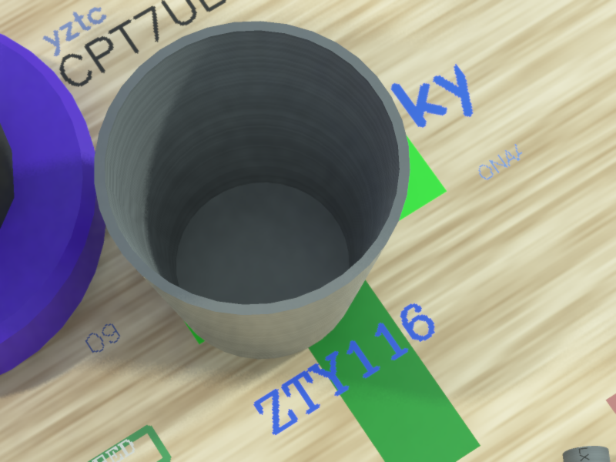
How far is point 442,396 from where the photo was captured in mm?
596

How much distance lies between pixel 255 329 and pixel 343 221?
80 mm

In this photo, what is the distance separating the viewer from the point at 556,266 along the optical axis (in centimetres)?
61.1

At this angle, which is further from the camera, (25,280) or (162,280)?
(25,280)

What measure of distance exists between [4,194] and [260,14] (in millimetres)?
122

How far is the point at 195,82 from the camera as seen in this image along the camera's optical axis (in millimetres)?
556

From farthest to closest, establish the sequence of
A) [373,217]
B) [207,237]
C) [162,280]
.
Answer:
[207,237]
[373,217]
[162,280]

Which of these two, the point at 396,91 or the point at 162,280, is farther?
the point at 396,91

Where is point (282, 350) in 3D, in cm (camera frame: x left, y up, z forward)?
(0.8, -3.8, 58.8)

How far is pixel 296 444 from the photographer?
0.592 metres

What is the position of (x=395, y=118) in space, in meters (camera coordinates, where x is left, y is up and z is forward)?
(-0.025, 0.032, 0.530)

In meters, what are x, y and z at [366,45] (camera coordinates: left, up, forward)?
(-0.020, 0.063, 0.638)

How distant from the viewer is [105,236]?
0.616 metres

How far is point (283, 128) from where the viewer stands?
0.586 meters

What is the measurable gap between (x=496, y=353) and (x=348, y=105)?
102 millimetres

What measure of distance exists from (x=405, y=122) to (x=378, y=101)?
0.094 m

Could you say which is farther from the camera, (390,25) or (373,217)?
(390,25)

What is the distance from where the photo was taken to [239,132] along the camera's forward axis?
588 mm

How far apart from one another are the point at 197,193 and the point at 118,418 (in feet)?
0.251

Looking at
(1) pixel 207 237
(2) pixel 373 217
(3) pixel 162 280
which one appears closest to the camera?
(3) pixel 162 280

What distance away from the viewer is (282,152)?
599 millimetres

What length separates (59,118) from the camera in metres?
0.592
